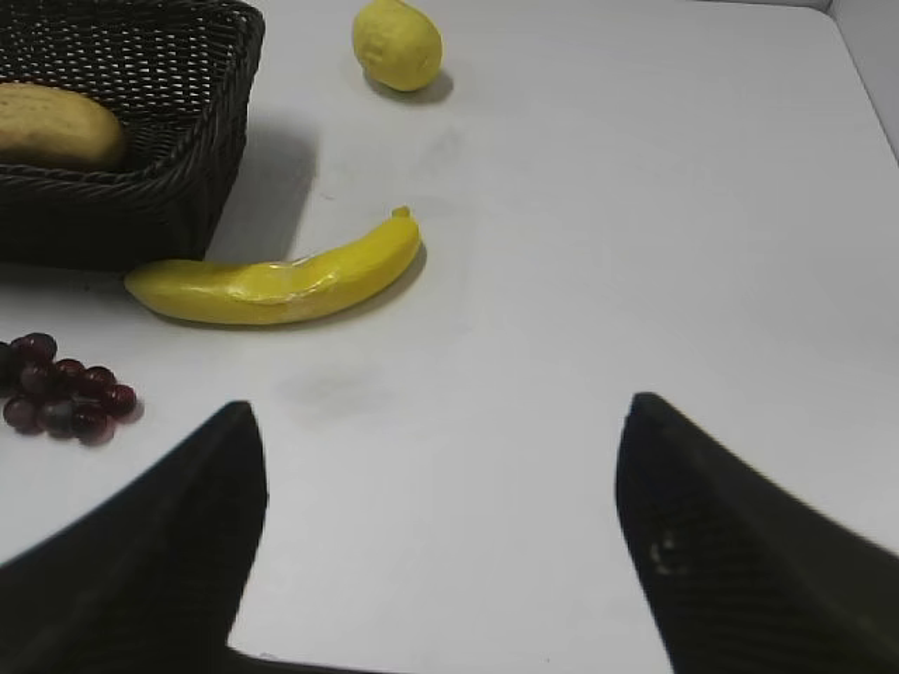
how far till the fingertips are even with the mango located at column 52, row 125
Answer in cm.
It's 33.2 cm.
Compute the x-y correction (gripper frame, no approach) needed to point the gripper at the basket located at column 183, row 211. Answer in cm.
The gripper should go 14.0 cm left and 3.5 cm down.
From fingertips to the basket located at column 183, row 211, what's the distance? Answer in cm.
My estimate: 31.0 cm.
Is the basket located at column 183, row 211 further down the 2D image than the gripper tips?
No.
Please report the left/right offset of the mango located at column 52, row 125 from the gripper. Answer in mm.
My estimate is 229 mm left.
